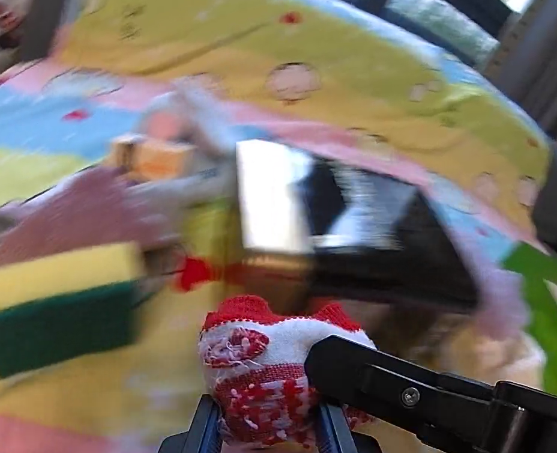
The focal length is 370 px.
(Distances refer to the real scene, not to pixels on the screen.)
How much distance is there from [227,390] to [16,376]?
0.138 metres

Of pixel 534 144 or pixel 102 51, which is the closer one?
pixel 102 51

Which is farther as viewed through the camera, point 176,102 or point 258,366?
point 176,102

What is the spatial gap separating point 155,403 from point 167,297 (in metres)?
0.076

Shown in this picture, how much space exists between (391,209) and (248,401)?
0.164 m

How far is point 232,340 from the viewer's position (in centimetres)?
10.8

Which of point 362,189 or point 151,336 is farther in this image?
point 362,189

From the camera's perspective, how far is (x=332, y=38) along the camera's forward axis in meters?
0.544

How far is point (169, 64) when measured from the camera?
510mm

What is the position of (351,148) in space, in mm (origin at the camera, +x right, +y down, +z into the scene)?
(103, -114, 516)

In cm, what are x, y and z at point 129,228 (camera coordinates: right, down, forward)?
(-7.8, -0.1, 18.4)

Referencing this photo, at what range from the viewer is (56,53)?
455 millimetres

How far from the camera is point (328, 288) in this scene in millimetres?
173

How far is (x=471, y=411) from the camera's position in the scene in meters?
0.060

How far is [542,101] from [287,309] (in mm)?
1349

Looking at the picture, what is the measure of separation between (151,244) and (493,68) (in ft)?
4.329

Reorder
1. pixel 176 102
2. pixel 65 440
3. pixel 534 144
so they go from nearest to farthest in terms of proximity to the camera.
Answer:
pixel 65 440 → pixel 176 102 → pixel 534 144

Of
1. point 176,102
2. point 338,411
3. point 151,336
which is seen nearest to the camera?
point 338,411

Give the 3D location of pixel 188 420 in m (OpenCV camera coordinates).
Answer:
(-0.049, 0.102, 0.174)

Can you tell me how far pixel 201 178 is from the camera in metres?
0.275

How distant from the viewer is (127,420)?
16.2 cm

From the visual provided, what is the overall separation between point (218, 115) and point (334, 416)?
235 millimetres

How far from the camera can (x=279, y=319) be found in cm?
11.9
